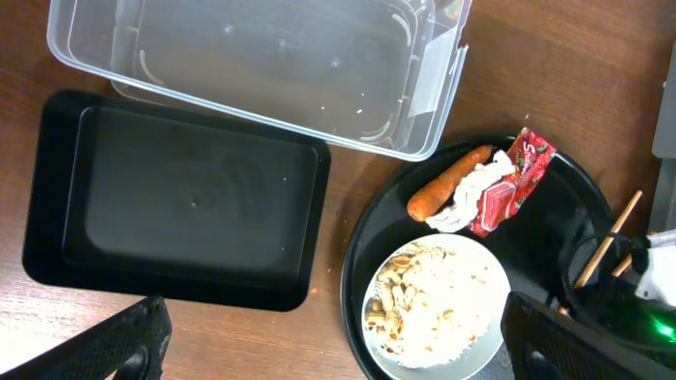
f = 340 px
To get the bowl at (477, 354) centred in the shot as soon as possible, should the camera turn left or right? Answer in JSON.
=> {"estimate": "right"}
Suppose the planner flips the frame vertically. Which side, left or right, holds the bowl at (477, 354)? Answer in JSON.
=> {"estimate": "right"}
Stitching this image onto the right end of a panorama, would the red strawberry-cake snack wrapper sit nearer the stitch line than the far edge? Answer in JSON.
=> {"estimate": "no"}
